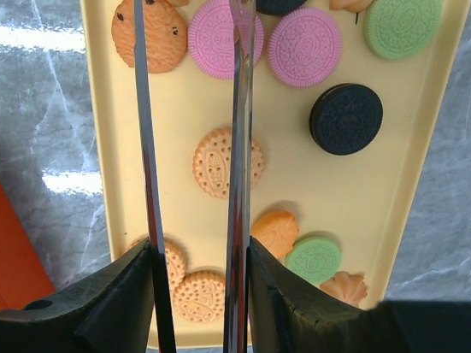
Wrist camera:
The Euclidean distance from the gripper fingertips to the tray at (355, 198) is six inches.
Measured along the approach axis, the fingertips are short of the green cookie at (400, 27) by five inches.
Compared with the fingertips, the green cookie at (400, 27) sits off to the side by five inches right.
